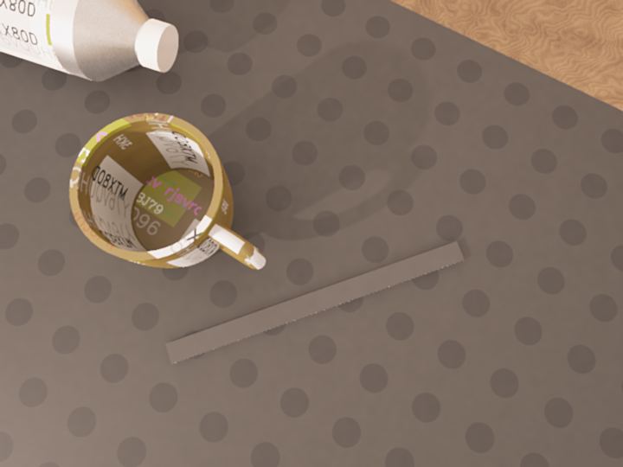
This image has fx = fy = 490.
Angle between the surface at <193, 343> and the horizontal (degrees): 0
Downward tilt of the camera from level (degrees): 79
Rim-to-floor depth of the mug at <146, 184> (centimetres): 7
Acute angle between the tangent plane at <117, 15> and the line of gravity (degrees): 54
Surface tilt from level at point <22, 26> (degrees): 48
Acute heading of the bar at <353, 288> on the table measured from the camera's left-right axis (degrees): 19
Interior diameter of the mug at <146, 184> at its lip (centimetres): 7
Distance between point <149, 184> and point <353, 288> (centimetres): 15
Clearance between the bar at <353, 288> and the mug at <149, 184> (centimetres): 3
